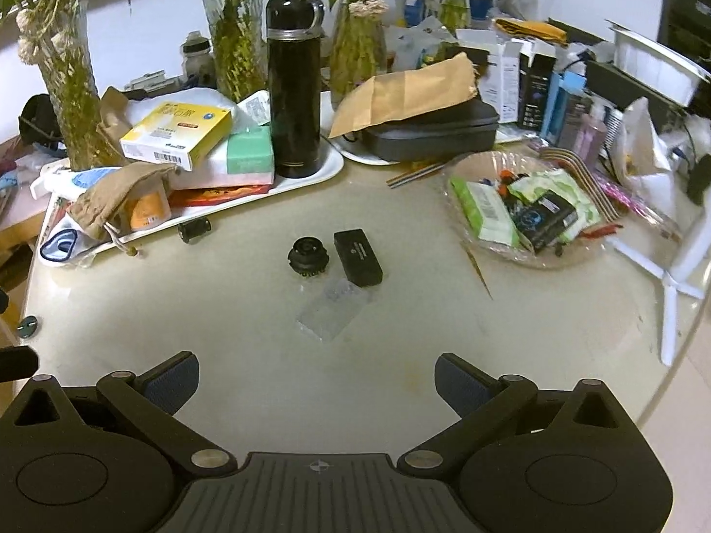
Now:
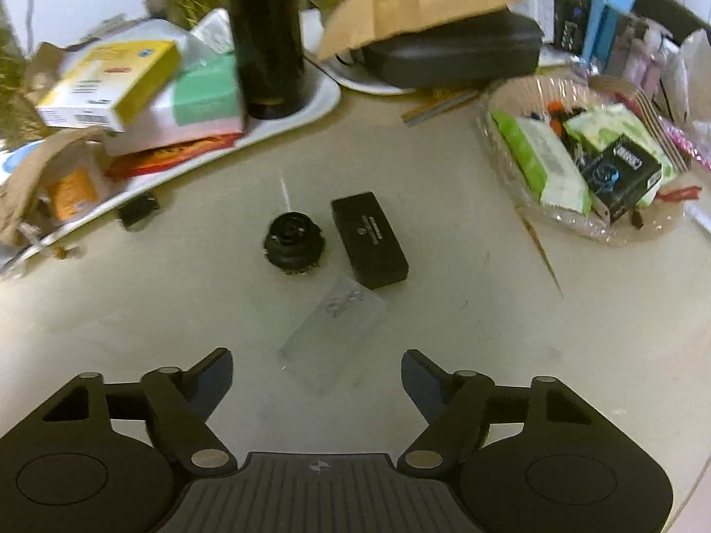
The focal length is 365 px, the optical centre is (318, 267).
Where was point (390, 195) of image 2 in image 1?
[374, 231]
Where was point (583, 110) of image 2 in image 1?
[525, 175]
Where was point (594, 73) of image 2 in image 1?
[544, 145]
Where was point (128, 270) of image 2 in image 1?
[186, 268]
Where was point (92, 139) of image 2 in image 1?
[167, 172]
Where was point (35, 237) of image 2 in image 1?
[115, 235]
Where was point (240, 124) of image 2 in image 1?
[271, 178]
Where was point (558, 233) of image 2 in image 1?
[493, 259]
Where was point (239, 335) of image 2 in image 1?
[265, 314]
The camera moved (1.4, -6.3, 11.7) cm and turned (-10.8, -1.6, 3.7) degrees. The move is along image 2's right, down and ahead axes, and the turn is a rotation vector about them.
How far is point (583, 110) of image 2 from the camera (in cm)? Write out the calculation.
In image 1: (525, 175)
Lens distortion: too large to triangulate
Depth by eye ≈ 28.1 cm
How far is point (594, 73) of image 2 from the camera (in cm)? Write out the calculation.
In image 1: (544, 145)
Lens distortion: too large to triangulate
Depth by eye ≈ 31.6 cm
